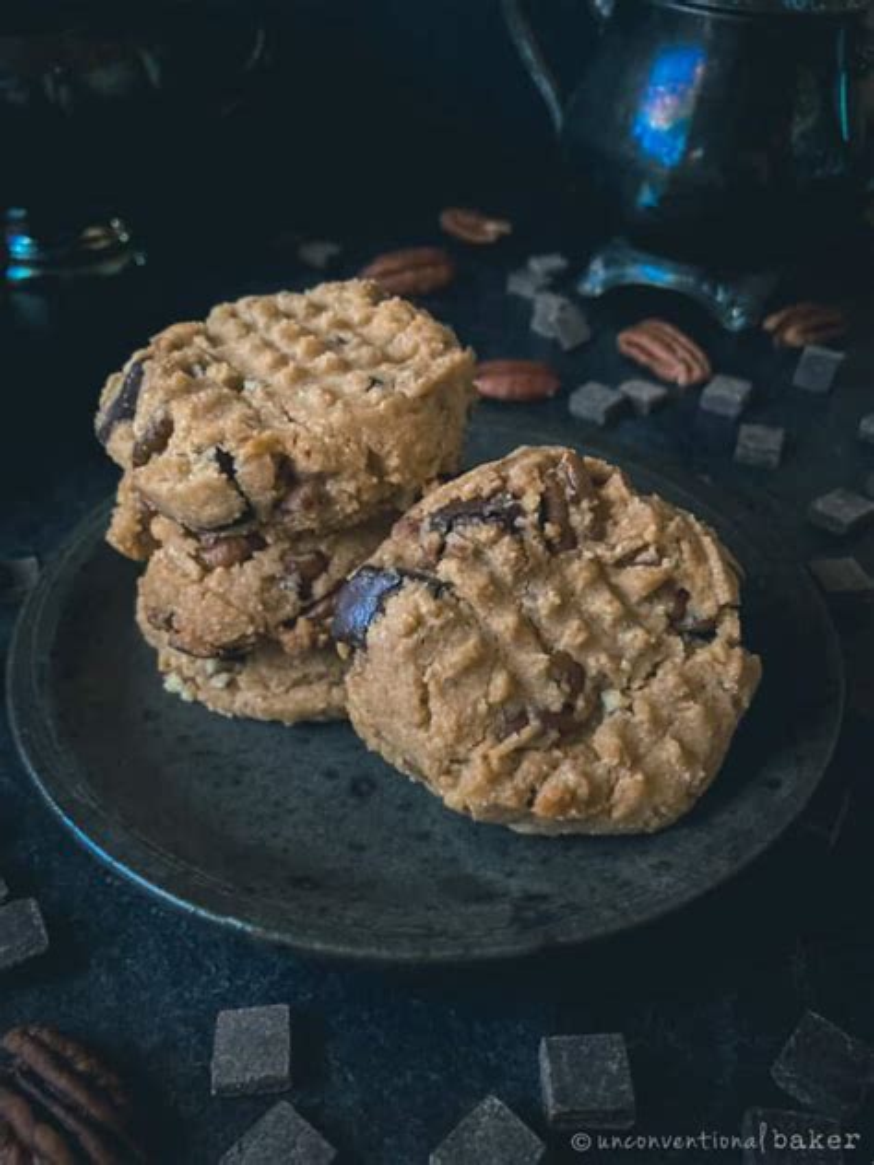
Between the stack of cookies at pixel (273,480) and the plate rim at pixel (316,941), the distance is 76 mm.
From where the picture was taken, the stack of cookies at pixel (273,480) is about 314 mm away.
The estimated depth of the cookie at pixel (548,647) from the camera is 308 mm.
